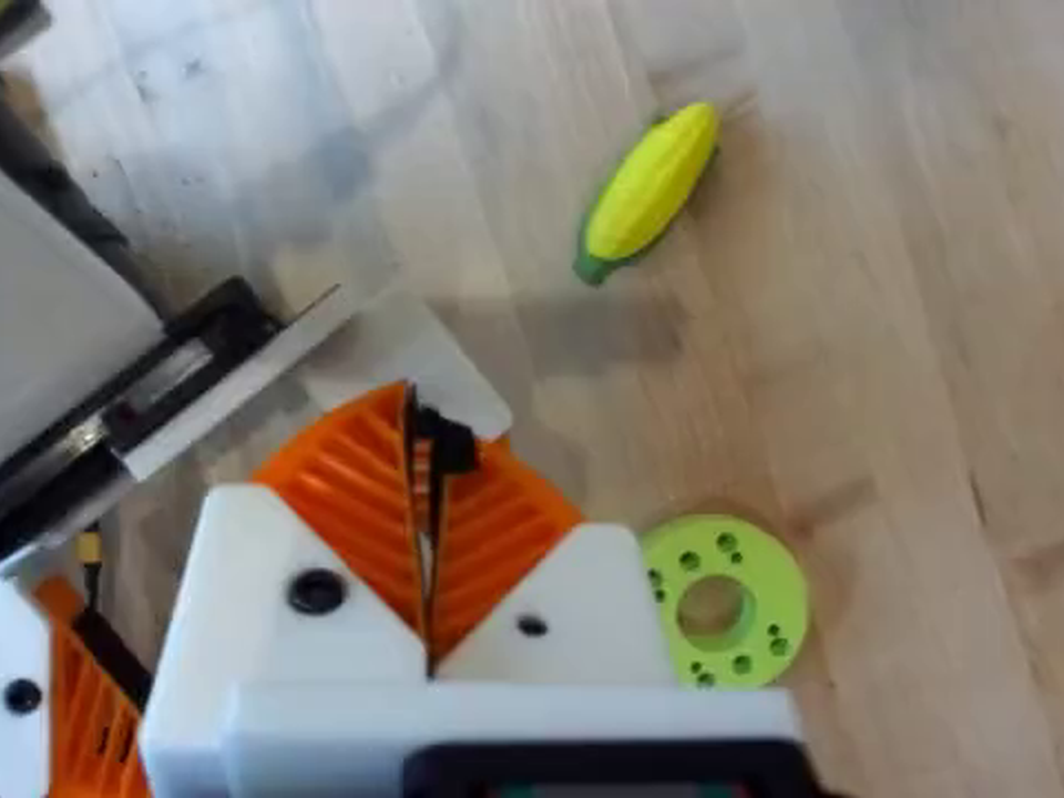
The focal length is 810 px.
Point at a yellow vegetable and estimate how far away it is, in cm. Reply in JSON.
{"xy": [650, 187], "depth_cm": 35.1}
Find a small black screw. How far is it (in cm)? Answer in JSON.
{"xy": [440, 451], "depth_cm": 18.1}
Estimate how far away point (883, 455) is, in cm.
39.1
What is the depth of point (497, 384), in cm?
39.2
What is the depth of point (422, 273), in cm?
38.8
